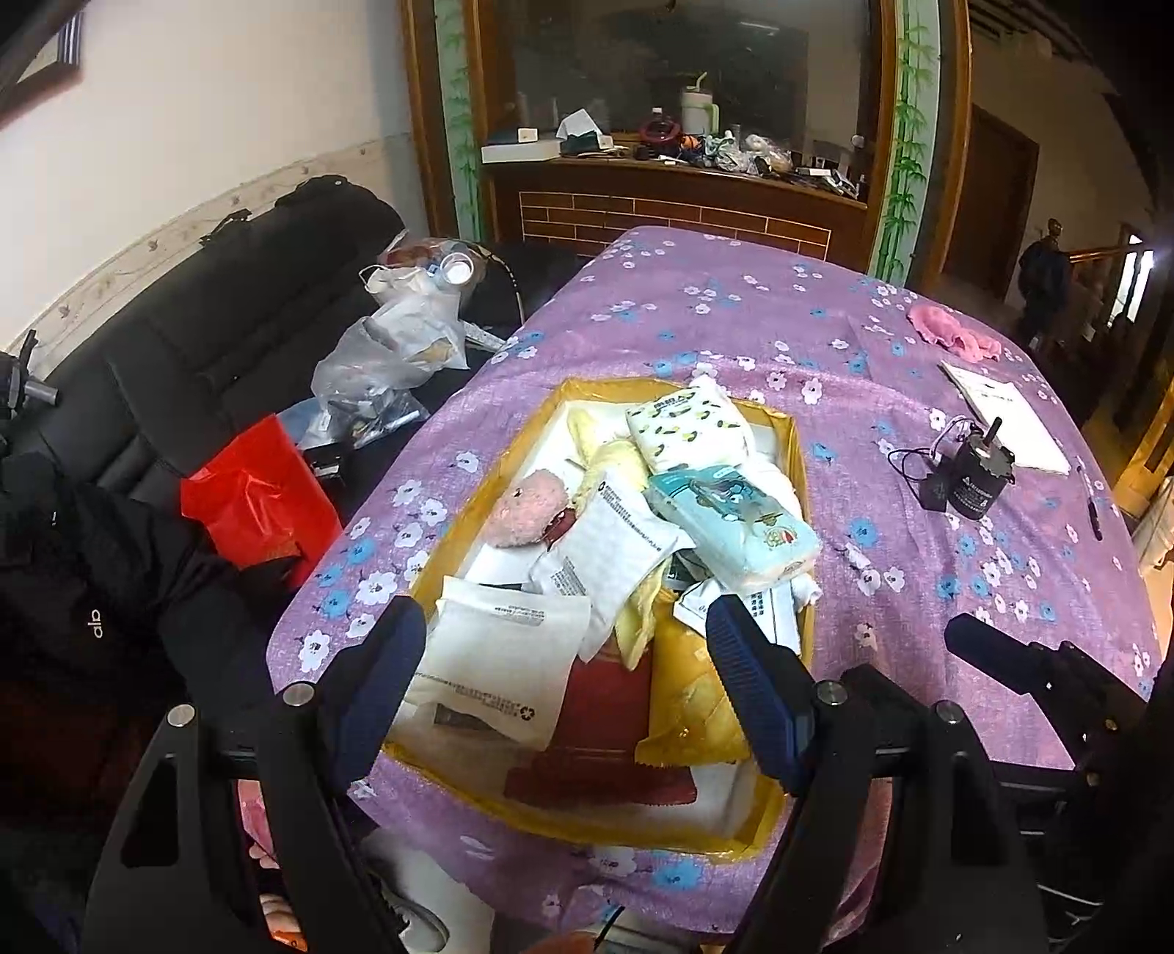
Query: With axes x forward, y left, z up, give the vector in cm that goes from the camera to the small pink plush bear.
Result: (24.8, 2.3, -1.6)
